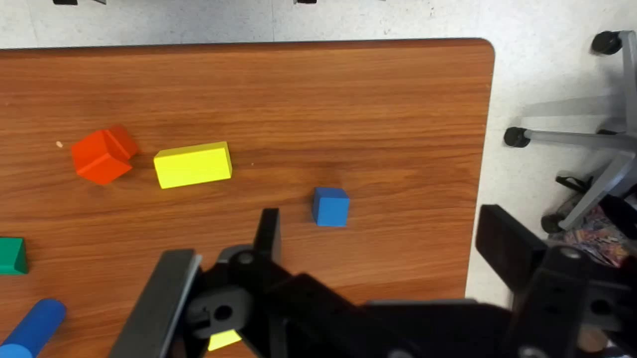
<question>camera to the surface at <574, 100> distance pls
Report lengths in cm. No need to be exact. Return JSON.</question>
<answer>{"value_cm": 116}</answer>
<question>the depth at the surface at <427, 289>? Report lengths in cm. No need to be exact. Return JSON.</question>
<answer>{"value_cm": 43}</answer>
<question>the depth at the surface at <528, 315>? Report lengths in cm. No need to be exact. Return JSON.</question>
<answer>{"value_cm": 8}</answer>
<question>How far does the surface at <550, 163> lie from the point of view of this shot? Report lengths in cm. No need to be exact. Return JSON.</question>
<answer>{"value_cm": 122}</answer>
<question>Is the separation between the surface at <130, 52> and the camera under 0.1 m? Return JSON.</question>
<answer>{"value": false}</answer>
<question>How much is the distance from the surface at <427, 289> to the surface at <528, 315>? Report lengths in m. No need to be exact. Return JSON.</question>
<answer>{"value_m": 0.37}</answer>
